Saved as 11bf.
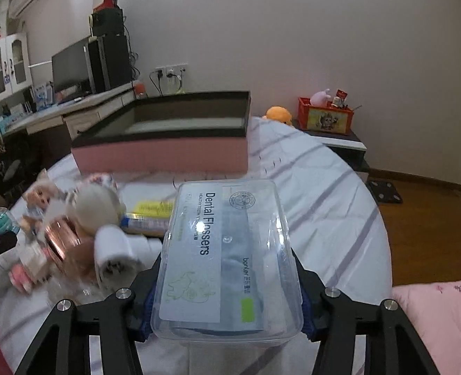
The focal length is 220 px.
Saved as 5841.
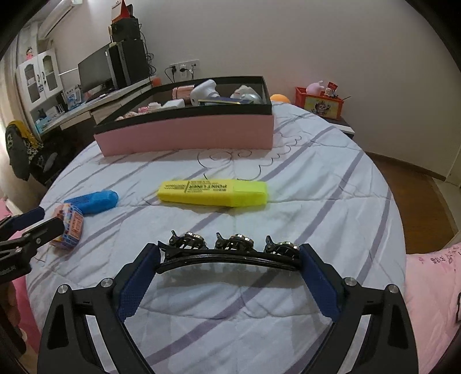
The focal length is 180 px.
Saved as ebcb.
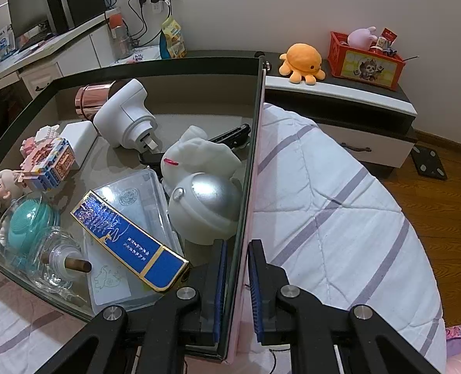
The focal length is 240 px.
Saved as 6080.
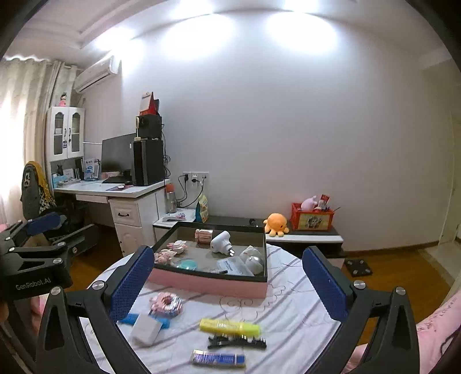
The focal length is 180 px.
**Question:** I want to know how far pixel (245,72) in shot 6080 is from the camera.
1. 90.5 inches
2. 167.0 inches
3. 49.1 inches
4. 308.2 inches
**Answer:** 3.

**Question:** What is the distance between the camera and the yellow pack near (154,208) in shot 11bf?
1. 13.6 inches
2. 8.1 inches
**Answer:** 2.

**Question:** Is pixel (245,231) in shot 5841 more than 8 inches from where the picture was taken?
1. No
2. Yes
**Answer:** 1.

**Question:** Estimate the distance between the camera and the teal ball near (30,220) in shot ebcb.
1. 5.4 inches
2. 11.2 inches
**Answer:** 1.

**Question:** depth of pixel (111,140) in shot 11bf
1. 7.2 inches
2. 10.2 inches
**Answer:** 2.

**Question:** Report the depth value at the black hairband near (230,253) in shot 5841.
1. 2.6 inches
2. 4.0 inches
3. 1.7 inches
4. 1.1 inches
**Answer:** 2.

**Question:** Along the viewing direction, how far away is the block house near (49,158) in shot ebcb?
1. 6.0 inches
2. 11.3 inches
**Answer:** 1.

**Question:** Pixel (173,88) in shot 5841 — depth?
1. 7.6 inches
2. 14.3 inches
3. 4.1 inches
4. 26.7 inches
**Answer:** 2.

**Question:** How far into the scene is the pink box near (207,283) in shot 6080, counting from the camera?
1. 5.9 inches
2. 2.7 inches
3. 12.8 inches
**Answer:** 3.

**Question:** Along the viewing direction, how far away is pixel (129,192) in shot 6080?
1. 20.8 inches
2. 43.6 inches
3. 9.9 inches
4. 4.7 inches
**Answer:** 2.

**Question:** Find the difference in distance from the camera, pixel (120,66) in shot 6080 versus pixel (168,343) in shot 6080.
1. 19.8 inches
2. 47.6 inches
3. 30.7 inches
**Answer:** 2.

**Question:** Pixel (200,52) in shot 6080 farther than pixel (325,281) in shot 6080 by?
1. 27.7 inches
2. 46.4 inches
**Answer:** 2.

